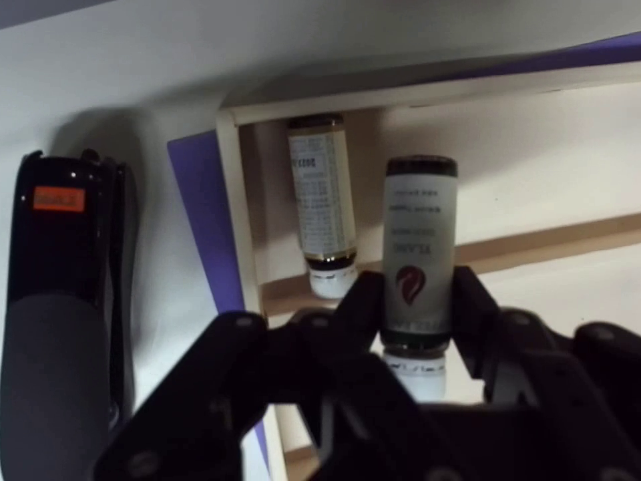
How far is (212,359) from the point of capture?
0.350 ft

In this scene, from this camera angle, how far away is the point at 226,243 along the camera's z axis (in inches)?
8.91

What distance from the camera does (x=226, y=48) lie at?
0.21 metres

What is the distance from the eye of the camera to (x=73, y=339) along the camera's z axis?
0.16m

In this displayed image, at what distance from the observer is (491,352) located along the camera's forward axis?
129 mm

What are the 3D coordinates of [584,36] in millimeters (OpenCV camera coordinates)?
(133, -103, 246)

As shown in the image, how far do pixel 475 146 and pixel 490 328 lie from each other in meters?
0.14

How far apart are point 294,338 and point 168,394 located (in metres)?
0.03

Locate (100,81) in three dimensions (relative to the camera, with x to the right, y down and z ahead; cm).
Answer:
(-9.0, -6.5, 20.1)

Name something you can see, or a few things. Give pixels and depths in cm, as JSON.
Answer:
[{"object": "purple sheet", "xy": [205, 206], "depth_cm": 22.1}]

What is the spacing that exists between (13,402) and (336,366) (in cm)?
10.8

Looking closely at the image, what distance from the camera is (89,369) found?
6.22 inches

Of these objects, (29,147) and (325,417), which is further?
(29,147)

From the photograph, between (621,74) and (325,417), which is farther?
(621,74)

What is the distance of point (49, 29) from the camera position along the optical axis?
0.19 m

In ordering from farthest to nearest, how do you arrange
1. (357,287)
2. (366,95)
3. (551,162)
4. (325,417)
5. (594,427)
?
(551,162) → (366,95) → (357,287) → (325,417) → (594,427)

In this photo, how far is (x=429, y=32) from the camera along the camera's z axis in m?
0.23

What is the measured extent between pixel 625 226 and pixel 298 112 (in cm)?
19.7
